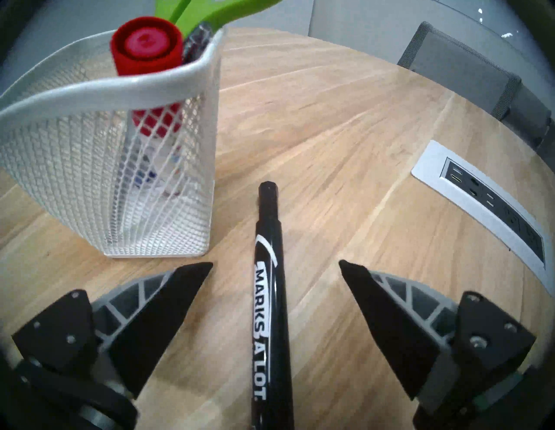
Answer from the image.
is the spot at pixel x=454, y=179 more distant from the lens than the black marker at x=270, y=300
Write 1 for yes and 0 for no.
1
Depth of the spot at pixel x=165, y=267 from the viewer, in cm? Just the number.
12.6
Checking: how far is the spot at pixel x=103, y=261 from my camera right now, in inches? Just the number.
4.8
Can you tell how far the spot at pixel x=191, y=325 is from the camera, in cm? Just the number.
10.8
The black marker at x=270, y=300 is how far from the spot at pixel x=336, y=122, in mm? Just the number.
243
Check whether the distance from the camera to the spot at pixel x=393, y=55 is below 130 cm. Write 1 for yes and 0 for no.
0
